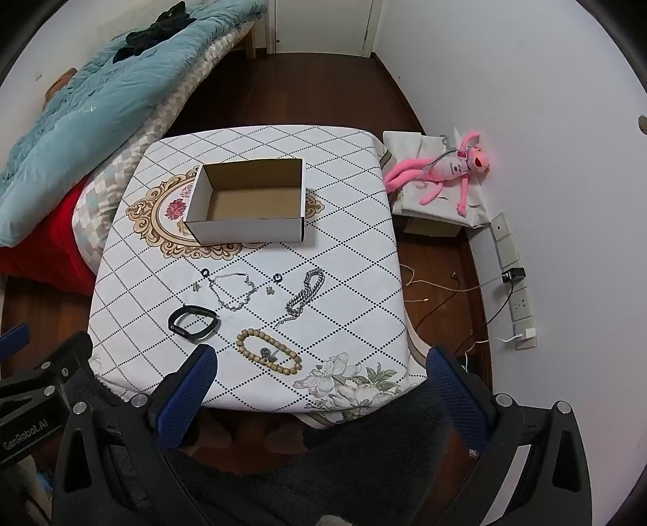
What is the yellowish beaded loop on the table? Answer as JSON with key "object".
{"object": "beaded bracelet"}
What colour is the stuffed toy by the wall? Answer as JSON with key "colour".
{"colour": "pink"}
Distance of the black watch at [193, 322] from the lens, in cm?
I'd estimate 33.6 cm.
For the table at [356, 226] and the spot at [159, 110], whose distance to the camera is larger?
The spot at [159, 110] sits farther back.
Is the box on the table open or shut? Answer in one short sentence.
The box is open.
What's the distance from my viewpoint to the open cardboard box at [246, 211], in cm?
Its depth is about 40.7 cm.
